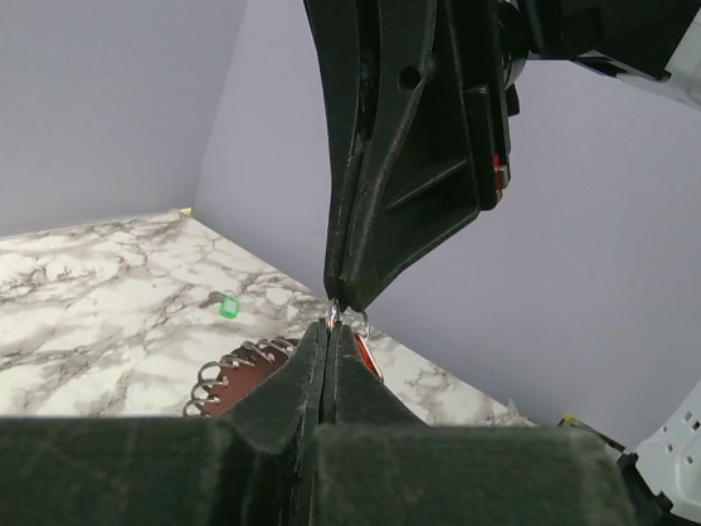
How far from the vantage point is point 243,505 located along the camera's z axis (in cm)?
4.5

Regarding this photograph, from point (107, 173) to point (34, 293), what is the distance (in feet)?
0.816

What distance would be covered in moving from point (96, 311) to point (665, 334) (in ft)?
2.398

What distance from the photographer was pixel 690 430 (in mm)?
383

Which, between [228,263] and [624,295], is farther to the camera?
[228,263]

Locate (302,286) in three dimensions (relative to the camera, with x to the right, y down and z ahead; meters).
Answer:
(-0.079, 0.039, 0.819)

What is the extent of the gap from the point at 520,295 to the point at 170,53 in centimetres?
62.7

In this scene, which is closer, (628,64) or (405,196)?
(405,196)

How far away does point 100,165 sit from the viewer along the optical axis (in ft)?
2.345

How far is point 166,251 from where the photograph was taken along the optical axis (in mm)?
750

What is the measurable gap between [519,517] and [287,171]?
84.1 cm

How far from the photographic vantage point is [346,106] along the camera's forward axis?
180mm

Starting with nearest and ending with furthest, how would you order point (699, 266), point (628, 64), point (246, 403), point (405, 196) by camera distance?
point (246, 403), point (405, 196), point (628, 64), point (699, 266)

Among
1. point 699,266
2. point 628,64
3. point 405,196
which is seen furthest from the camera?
point 699,266

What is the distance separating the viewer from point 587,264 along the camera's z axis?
0.683 meters

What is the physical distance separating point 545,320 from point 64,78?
72.0 cm

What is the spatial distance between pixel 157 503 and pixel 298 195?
2.720 ft

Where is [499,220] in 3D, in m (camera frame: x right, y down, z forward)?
(0.216, -0.061, 0.718)

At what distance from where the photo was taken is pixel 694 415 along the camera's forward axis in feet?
1.260

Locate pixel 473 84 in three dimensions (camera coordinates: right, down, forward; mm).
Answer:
(47, -68, 190)

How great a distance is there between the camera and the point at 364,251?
163mm

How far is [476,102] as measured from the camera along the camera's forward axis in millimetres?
187

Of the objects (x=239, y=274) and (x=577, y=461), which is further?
(x=239, y=274)
